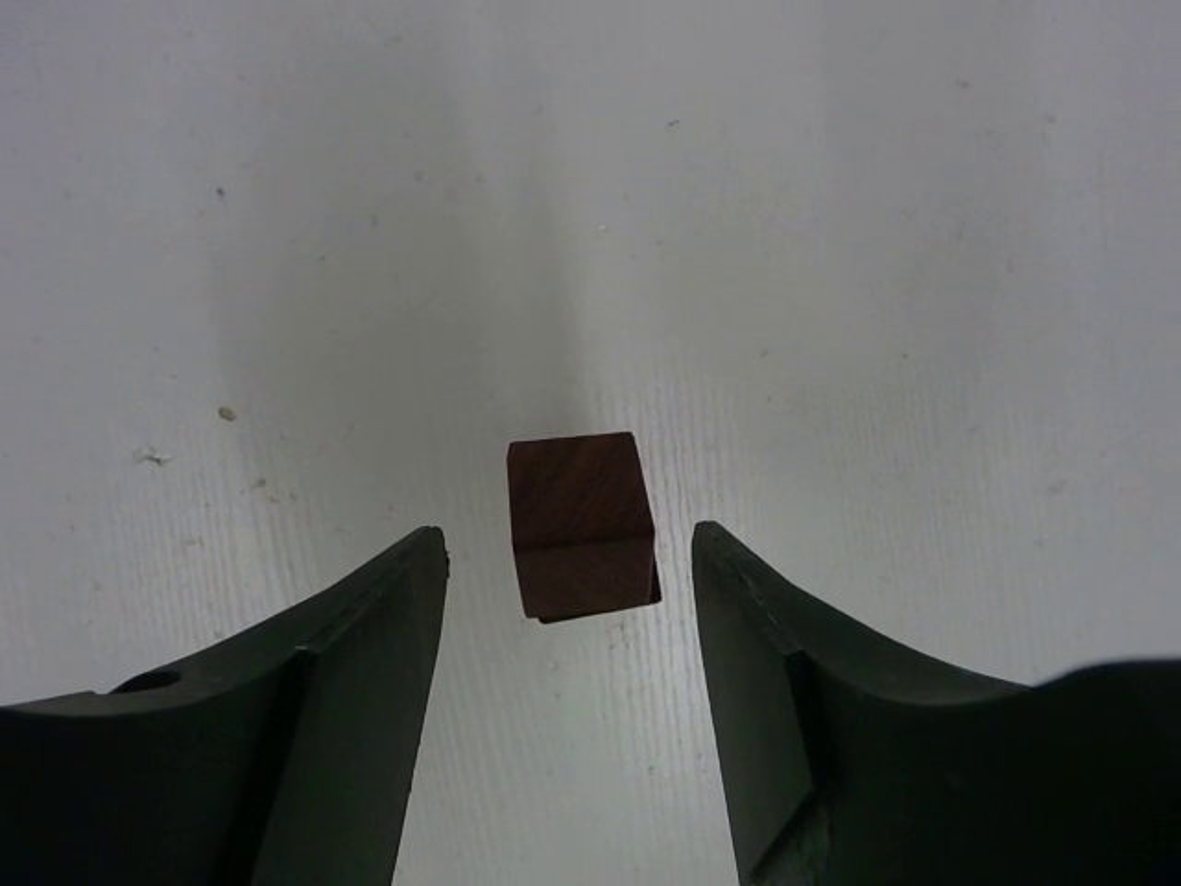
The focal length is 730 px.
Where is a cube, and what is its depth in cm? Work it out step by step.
Pixel: (582, 523)
Opposite edges: (574, 438), (590, 613)
Apparent span = √((590 − 574)² + (613 − 438)²) = 176 px
True span ≈ 4.0 cm
Depth = focal length × true span ÷ apparent span = 730 × 4.0 ÷ 176 = 16.6 cm
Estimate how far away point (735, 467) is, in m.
0.246
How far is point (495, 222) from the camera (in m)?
0.236
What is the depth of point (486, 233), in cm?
23.6
